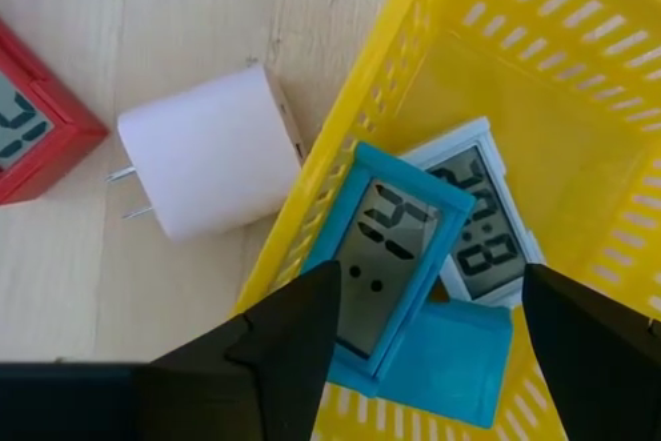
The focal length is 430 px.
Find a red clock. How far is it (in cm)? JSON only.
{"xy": [7, 108], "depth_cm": 12.5}
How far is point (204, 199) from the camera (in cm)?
11.9
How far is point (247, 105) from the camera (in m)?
0.117
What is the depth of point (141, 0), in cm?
13.5
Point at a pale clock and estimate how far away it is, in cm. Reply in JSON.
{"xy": [480, 235], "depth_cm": 13.7}
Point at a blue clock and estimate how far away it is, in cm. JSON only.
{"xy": [387, 261], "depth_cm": 11.8}
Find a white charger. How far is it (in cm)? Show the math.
Position in the image: (207, 148)
Endpoints: (186, 92), (237, 226)
Size in the image = sqrt((237 - 186)**2 + (226 - 92)**2) = 143 px
Real size ~ 3.9 cm
Depth = focal length * real size / size in the image = 430 * 3.9 / 143 = 11.7 cm
